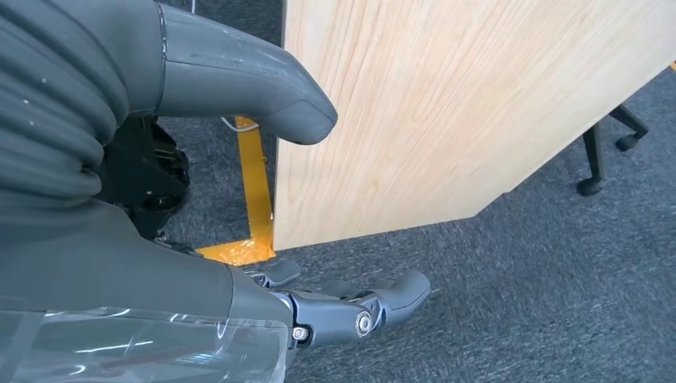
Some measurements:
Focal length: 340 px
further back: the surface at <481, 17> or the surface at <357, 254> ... surface at <357, 254>
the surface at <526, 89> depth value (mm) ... 487
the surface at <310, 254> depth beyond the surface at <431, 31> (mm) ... 487
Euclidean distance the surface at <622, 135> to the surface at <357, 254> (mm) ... 1141
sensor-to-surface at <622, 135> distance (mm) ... 1257
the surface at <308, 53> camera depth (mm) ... 341
